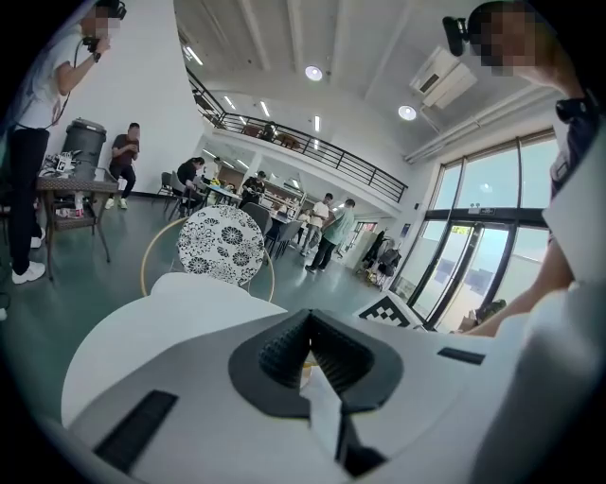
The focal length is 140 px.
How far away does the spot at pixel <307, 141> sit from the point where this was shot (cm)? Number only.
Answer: 417.7
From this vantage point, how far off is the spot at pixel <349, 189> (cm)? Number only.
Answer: 430.3
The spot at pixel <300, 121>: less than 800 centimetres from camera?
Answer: Yes
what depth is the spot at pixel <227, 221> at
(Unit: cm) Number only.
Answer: 62.8
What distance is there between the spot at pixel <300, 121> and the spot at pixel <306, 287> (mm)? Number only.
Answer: 5313
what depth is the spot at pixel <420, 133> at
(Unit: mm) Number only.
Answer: 3317
